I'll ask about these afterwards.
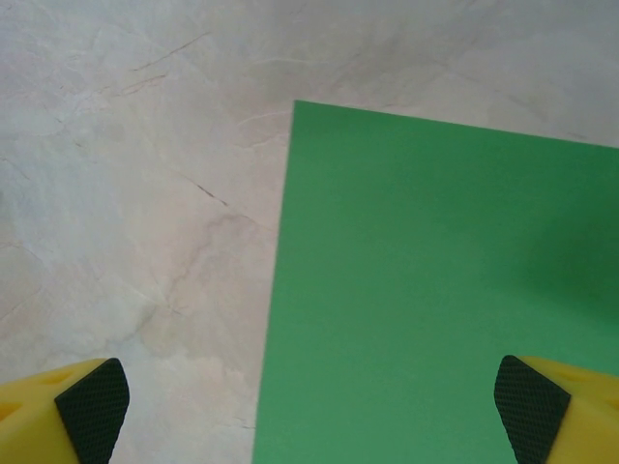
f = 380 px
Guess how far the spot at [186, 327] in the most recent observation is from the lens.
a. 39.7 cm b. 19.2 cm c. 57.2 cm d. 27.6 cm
b.
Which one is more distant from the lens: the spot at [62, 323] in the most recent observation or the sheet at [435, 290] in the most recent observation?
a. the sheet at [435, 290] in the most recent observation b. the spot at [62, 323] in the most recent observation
b.
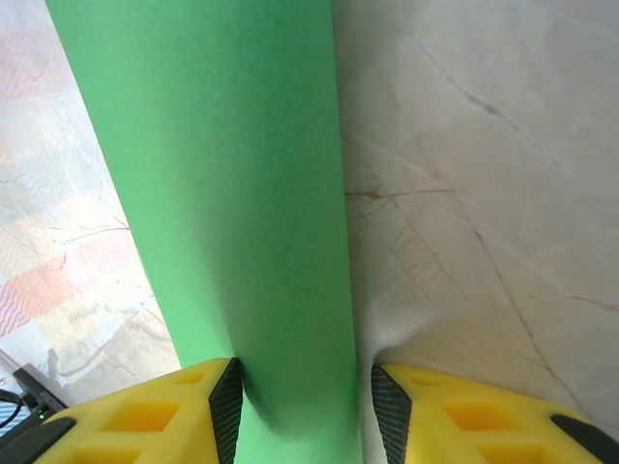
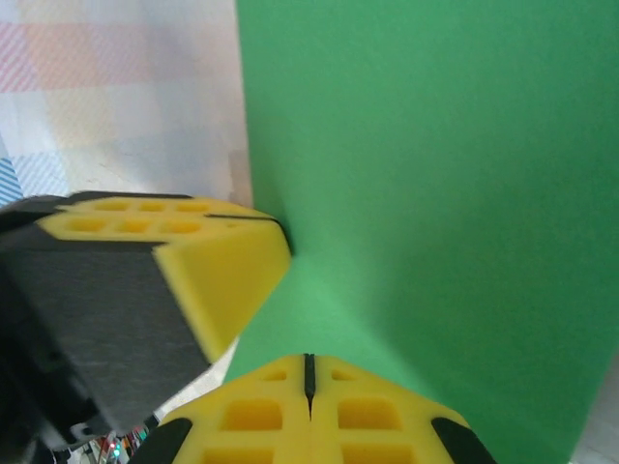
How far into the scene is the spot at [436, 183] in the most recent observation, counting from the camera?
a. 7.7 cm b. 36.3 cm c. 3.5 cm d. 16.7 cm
a.
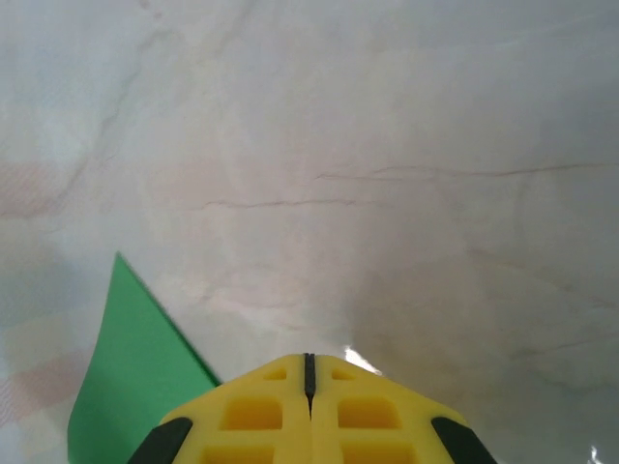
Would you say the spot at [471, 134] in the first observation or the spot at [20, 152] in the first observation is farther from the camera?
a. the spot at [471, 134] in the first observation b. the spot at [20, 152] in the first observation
b.
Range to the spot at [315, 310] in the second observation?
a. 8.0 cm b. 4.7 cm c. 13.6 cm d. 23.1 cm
a.
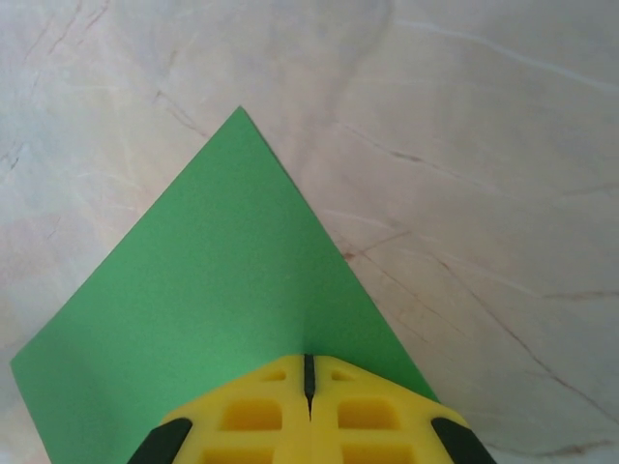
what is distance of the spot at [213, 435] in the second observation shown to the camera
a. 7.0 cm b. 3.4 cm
a.
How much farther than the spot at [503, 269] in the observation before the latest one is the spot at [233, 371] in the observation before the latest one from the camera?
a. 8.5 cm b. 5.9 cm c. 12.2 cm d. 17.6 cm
b.
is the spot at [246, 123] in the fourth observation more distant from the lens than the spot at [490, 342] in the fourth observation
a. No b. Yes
b.
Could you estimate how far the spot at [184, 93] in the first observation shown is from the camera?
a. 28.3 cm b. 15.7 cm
b.
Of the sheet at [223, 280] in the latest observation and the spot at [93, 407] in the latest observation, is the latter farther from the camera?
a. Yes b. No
a.
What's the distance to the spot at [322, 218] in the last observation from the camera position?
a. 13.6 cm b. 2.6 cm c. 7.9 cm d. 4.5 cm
c.
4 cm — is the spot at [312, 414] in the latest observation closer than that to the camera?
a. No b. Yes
a.
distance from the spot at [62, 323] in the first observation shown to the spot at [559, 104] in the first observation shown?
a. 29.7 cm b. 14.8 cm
a.
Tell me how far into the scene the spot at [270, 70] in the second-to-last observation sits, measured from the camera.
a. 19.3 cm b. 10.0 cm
b.
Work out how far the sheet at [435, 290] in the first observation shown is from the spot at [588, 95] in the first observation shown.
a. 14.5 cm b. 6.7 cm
b.
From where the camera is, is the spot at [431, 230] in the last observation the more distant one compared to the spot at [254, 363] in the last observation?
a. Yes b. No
b.
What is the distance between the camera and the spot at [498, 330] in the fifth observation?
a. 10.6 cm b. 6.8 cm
b.
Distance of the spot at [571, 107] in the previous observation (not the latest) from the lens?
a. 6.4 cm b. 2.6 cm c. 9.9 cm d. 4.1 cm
a.
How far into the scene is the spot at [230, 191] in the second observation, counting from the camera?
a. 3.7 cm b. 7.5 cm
b.
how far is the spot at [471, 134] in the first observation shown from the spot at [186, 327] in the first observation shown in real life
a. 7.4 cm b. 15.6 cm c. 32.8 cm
b.
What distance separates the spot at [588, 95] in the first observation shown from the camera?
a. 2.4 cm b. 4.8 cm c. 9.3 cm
c.
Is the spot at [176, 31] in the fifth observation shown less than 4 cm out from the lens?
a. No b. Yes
a.
